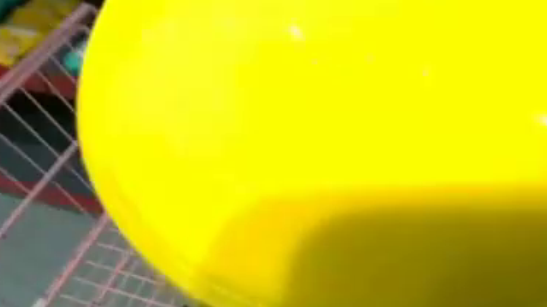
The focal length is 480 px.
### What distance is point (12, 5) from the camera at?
around 1.1m

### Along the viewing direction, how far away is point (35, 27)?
around 1.1m

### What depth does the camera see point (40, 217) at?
around 1.3m

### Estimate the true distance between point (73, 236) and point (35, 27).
around 0.5m

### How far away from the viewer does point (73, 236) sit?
around 1.3m

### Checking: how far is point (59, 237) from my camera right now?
around 1.3m

